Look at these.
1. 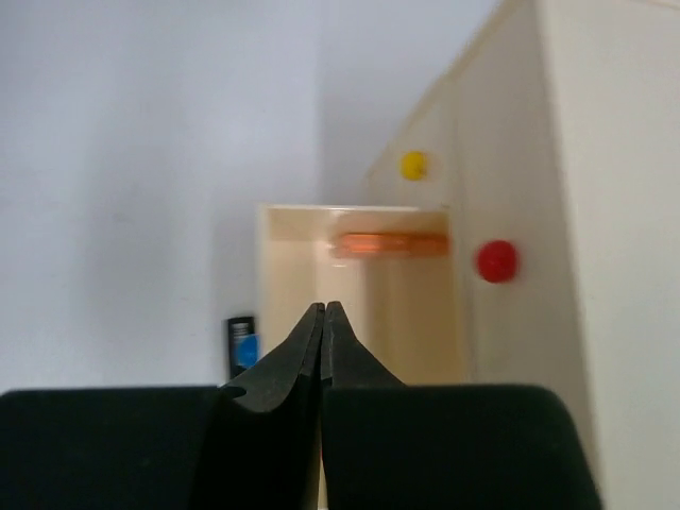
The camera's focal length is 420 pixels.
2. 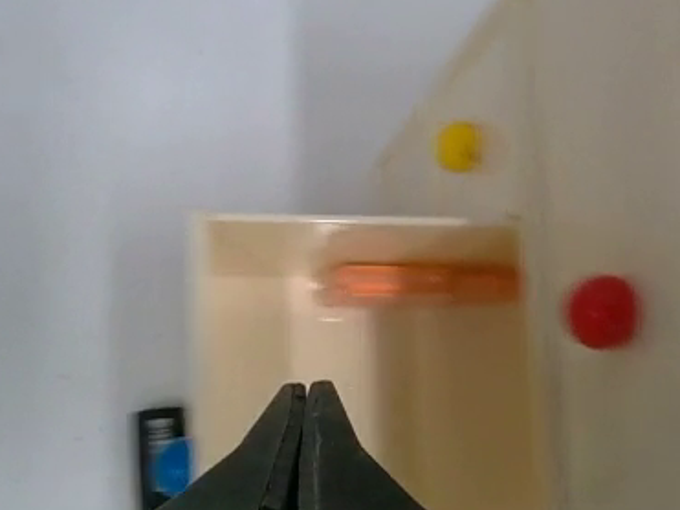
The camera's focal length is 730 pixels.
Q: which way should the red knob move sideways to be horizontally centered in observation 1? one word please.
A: left
